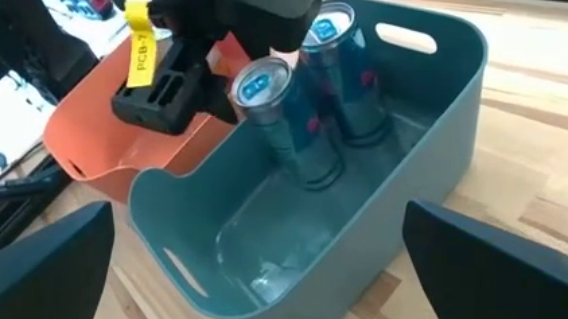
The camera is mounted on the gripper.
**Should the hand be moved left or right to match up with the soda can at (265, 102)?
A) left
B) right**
B) right

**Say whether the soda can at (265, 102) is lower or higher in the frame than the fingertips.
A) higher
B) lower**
A) higher

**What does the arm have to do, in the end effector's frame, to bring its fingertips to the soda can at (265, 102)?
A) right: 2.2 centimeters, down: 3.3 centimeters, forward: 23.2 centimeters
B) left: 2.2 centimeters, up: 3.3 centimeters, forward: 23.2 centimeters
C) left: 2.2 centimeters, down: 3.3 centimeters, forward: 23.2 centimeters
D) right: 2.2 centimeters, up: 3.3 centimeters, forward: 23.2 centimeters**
A) right: 2.2 centimeters, down: 3.3 centimeters, forward: 23.2 centimeters

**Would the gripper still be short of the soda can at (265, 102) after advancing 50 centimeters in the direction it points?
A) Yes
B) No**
B) No

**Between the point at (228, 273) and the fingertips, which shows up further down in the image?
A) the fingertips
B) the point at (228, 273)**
B) the point at (228, 273)

